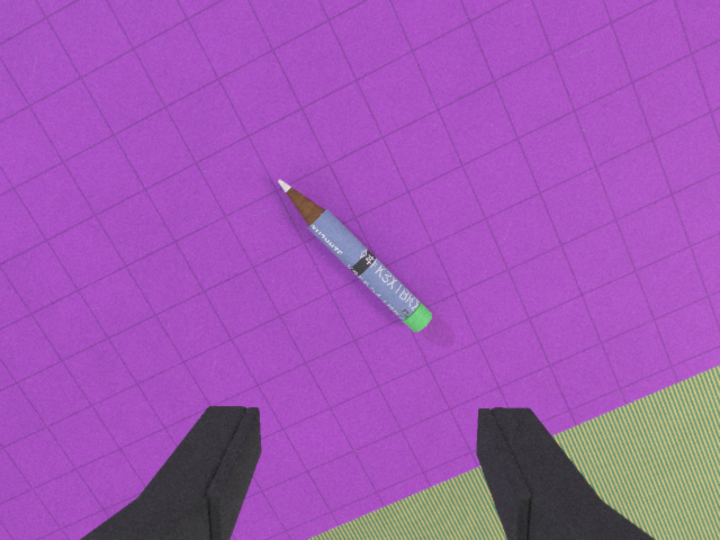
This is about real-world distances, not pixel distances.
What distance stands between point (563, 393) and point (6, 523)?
383 mm

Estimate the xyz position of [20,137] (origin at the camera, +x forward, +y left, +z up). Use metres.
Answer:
(0.299, 0.194, 0.075)

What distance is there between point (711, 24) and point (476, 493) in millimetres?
1008

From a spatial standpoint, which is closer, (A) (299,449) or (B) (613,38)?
(B) (613,38)

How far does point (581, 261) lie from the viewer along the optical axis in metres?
0.314

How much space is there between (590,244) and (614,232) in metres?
0.016

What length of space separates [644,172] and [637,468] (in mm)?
993

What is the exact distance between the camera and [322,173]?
303 millimetres

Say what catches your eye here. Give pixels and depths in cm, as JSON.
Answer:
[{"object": "marker", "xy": [360, 261], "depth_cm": 29.8}]

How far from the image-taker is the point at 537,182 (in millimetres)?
303

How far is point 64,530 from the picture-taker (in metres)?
0.357

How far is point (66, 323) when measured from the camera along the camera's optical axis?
1.062 ft

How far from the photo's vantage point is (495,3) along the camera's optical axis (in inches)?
11.11

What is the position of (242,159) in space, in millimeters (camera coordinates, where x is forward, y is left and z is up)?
(301, 68, 64)

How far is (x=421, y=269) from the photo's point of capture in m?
0.315

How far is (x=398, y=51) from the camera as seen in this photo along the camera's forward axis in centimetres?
28.8

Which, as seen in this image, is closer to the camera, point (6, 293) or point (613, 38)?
point (613, 38)
